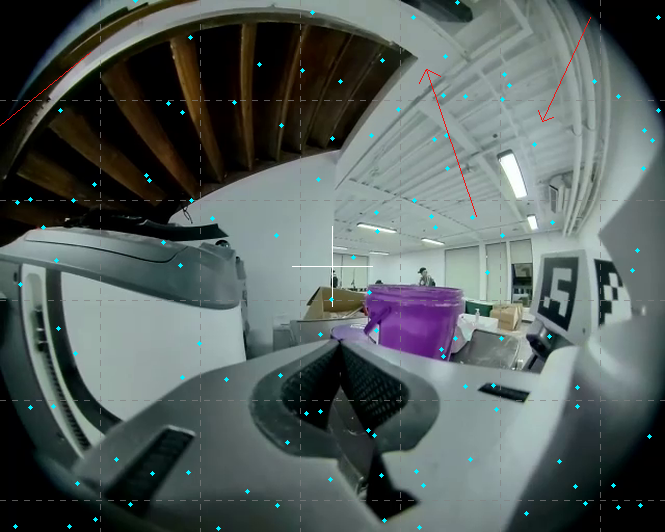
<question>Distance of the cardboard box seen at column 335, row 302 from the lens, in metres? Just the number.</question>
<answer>1.1</answer>
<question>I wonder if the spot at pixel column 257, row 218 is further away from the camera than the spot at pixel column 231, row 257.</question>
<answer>Yes.</answer>
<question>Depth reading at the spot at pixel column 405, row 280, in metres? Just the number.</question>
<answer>5.1</answer>
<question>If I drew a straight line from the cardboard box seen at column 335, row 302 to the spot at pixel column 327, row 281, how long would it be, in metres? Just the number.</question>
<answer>0.6</answer>
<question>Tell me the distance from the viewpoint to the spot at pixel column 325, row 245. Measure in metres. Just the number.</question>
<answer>1.7</answer>
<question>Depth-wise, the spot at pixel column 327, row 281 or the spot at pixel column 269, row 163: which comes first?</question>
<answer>spot at pixel column 269, row 163</answer>
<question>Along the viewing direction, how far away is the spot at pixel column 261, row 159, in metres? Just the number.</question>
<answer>1.2</answer>
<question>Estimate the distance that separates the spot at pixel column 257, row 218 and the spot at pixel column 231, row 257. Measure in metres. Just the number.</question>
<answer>1.2</answer>
